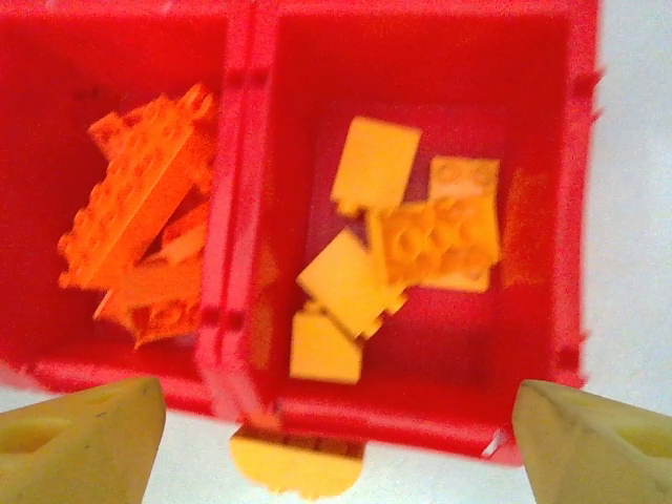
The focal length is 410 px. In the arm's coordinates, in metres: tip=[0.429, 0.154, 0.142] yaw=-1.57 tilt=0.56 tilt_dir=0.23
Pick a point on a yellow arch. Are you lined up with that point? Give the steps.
Yellow arch: pixel (297, 464)
Spot straight below the gripper: (368, 341)
Gap right in the picture ≈ -0.032 m
Gap up in the picture ≈ -0.057 m
Picture right, in the arm's axes = (cos(yaw), sin(yaw)) = (cos(-1.57), sin(-1.57)) = (0.001, -1.000)
Picture up, in the arm's axes = (-sin(yaw), cos(yaw)) = (1.000, 0.001)
Move = gap right × picture right + gap up × picture up = -0.032 × (0.001, -1.000) + (-0.057) × (1.000, 0.001) = (-0.057, 0.032) m
Goal = tip + move = (0.429, 0.154) + (-0.057, 0.032) = (0.372, 0.186) m
Length of the move = √((-0.057)² + 0.032²) = 0.065 m
Lined up (within 0.02 m)? 0.065 ≥ 0.02, so no
